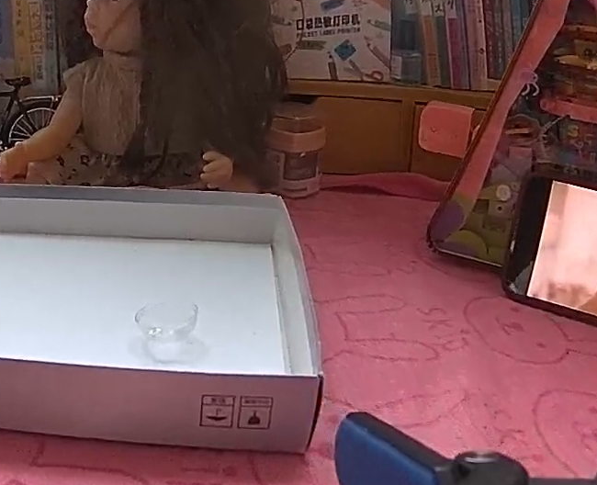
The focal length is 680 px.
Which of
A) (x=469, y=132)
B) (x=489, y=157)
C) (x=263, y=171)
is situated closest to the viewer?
(x=489, y=157)

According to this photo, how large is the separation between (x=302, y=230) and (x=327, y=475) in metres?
0.27

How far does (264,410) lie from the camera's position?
0.25 metres

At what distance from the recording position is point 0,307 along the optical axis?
34.1 centimetres

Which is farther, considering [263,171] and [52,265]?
[263,171]

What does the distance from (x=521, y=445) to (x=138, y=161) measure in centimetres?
35.7

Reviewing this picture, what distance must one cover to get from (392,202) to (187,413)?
0.37m

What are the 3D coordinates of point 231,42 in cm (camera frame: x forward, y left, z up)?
(47.6, 4.4, 14.3)

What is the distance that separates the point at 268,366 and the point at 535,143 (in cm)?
24.0

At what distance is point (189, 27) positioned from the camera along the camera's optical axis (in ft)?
1.52

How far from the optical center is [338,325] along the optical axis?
1.204 feet

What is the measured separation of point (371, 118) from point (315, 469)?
41.2cm

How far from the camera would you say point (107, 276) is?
39.2 centimetres

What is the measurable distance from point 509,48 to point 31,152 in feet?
1.52

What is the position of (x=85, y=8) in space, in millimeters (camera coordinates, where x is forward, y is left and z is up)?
(517, 166, 193)

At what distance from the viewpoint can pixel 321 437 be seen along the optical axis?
27.3cm

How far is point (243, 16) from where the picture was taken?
47.8 cm

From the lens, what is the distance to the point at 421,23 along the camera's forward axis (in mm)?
607

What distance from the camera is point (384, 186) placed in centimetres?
60.9

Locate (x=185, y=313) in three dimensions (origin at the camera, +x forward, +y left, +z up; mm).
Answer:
(348, 57, -37)

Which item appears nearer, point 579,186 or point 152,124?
point 579,186

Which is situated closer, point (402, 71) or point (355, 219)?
point (355, 219)

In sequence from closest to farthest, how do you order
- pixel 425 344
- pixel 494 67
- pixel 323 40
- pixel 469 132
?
pixel 425 344 < pixel 469 132 < pixel 323 40 < pixel 494 67
